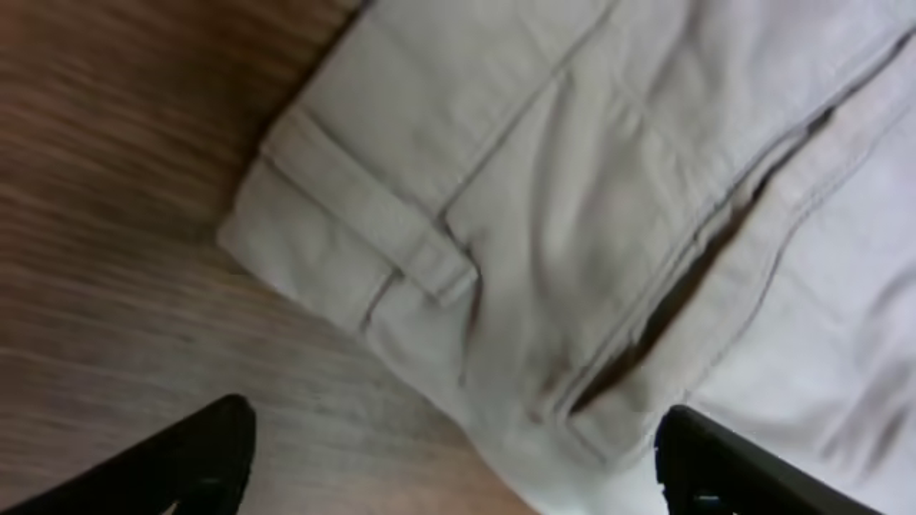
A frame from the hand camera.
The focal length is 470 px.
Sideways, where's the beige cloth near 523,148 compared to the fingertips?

1.9cm to the right

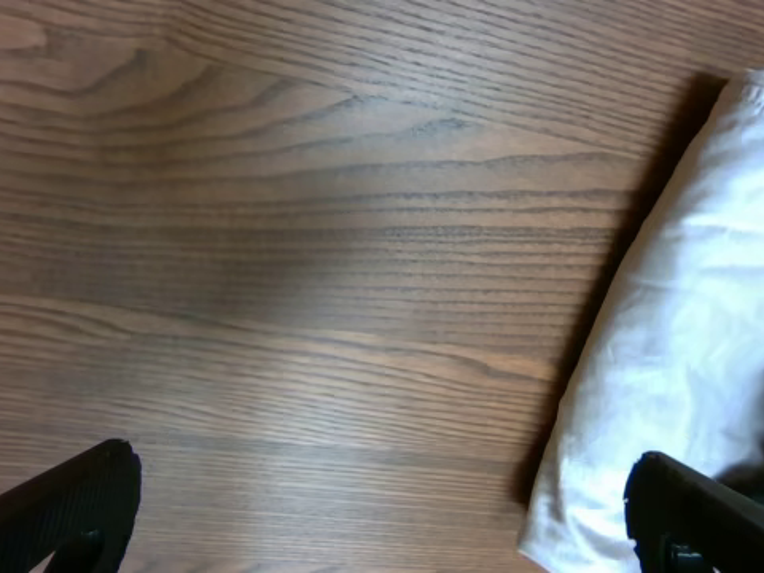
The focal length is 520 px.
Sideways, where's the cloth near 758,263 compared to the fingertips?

19.3cm to the right

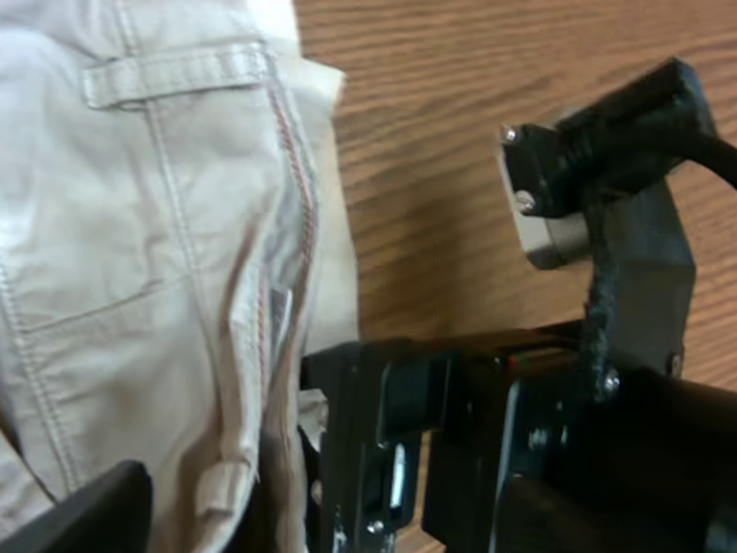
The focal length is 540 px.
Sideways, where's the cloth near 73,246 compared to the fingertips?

8.9cm to the left

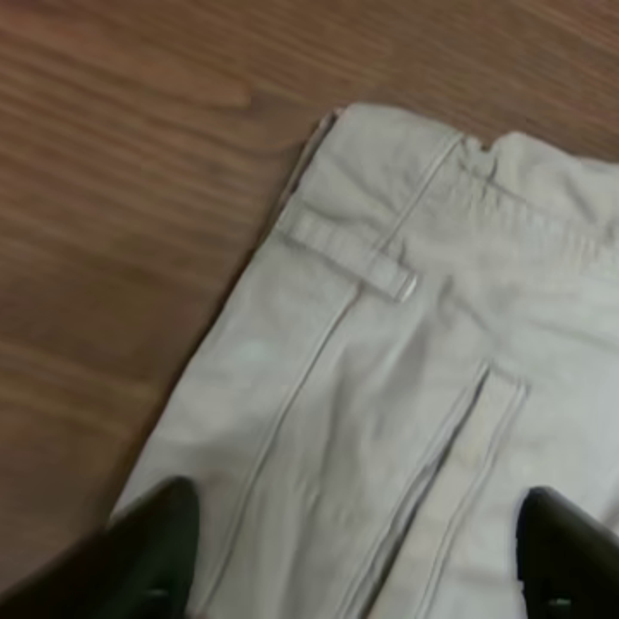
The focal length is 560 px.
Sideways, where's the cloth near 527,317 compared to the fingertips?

6.5cm to the right

